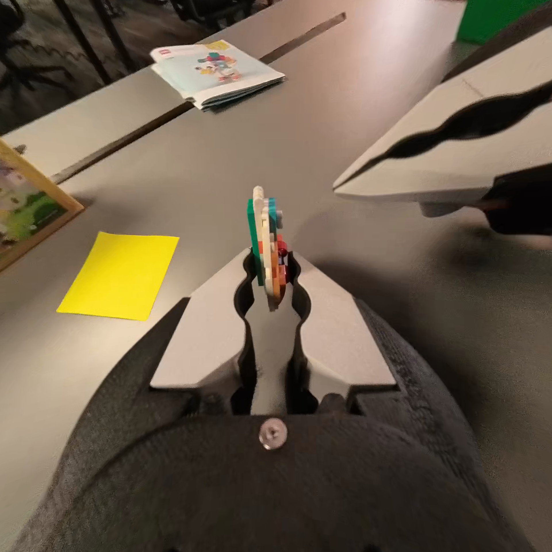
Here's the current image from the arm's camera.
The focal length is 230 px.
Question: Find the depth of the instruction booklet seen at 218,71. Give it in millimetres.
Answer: Somewhere near 320 millimetres.

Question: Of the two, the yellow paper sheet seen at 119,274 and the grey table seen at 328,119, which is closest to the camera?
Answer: Looks like the yellow paper sheet.

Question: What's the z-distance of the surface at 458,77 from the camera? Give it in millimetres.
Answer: 105 millimetres from the camera.

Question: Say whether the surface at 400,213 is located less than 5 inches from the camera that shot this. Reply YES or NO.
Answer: NO

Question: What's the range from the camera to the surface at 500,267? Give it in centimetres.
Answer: Around 16.6 centimetres.

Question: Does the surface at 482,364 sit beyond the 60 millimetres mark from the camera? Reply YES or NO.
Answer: YES

